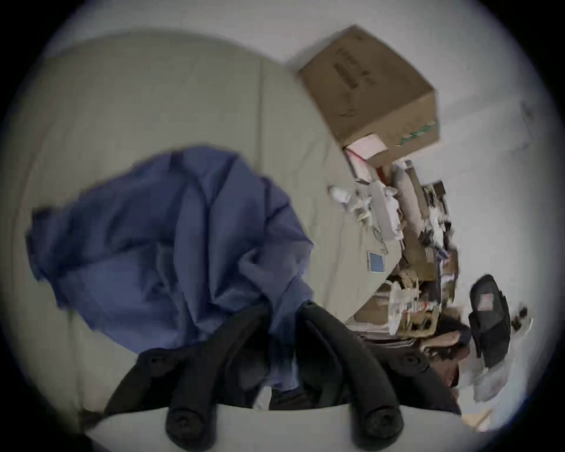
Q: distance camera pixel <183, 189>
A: around 19 cm
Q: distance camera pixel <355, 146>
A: around 66 cm
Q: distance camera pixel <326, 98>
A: around 63 cm
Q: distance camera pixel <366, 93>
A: around 49 cm
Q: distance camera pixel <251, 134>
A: around 31 cm
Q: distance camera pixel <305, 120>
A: around 48 cm
